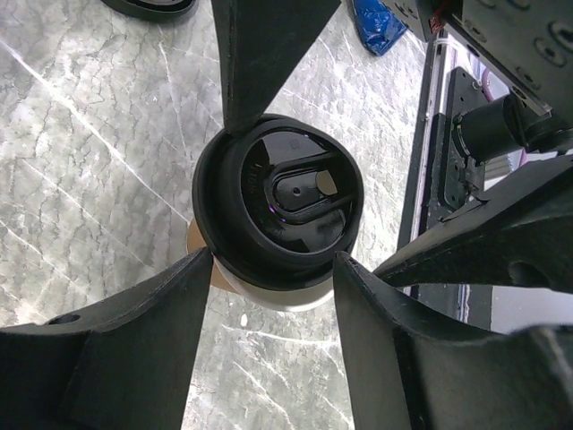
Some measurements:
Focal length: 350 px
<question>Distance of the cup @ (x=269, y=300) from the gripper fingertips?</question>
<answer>2.5 centimetres</answer>
